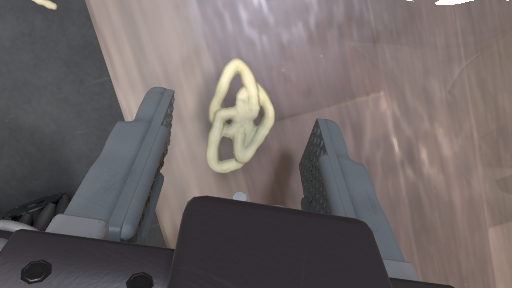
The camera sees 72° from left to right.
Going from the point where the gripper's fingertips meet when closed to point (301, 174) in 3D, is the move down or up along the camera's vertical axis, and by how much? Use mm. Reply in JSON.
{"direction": "down", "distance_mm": 20}

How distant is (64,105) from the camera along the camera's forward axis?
717 mm

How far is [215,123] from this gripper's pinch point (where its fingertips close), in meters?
0.041

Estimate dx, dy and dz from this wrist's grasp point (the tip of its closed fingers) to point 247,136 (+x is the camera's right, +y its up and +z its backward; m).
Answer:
(0.002, -0.002, -0.043)

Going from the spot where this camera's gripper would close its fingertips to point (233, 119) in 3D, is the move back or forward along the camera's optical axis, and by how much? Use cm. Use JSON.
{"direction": "forward", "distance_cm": 3.9}

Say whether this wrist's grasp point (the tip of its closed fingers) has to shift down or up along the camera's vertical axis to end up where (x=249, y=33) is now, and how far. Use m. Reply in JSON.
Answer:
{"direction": "up", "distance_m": 0.057}

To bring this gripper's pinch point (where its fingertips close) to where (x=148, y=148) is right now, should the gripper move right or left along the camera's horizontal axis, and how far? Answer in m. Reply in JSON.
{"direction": "left", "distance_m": 0.027}

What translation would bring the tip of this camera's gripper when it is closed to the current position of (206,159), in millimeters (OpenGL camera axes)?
(-22, -15, -44)

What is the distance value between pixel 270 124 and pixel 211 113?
0.034m

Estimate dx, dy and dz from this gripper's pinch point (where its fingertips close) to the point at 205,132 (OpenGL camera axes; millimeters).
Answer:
(-23, 1, -51)

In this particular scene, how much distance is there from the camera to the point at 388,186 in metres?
0.226

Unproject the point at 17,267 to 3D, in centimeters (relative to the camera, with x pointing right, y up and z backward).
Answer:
(-4.2, -2.2, -6.2)

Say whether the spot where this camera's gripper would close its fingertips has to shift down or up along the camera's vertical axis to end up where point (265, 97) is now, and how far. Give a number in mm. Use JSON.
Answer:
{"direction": "up", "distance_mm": 20}

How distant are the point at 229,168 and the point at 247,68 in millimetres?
57

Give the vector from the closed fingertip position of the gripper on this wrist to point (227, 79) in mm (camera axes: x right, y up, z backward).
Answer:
(-9, 29, -37)

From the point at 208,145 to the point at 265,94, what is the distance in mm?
43

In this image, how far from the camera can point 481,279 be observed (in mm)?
244

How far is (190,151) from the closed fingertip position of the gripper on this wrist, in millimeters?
62

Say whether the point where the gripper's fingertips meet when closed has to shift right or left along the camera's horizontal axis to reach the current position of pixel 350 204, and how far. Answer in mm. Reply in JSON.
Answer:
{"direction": "right", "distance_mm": 36}

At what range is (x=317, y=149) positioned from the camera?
14.3 cm
